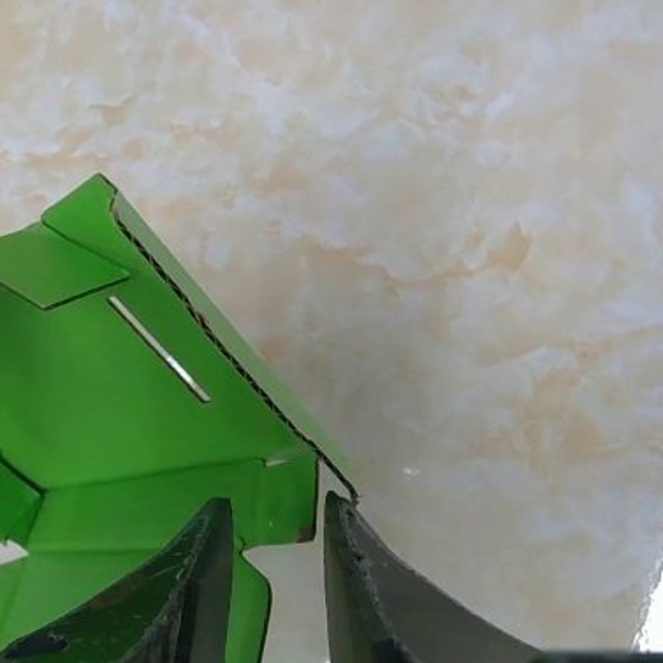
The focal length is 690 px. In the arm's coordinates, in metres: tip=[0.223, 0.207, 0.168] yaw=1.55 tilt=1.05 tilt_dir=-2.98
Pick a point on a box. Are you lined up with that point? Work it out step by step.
Box: at (67, 378)
Going straight down, the gripper lands at: (305, 511)
Offset right in the picture ≈ -0.068 m
Offset up in the picture ≈ 0.036 m
Picture right, in the arm's axes = (cos(yaw), sin(yaw)) = (cos(1.55), sin(1.55)) = (0.021, 1.000)
Picture up, in the arm's axes = (-sin(yaw), cos(yaw)) = (-1.000, 0.021)
Move = offset right · picture right + offset up · picture up = -0.068 · (0.021, 1.000) + 0.036 · (-1.000, 0.021) = (-0.037, -0.067) m
Goal = tip + move = (0.223, 0.207) + (-0.037, -0.067) = (0.186, 0.140) m
Length of the move = √((-0.037)² + (-0.067)²) = 0.077 m
Lined up (within 0.02 m)? 0.077 ≥ 0.02, so no
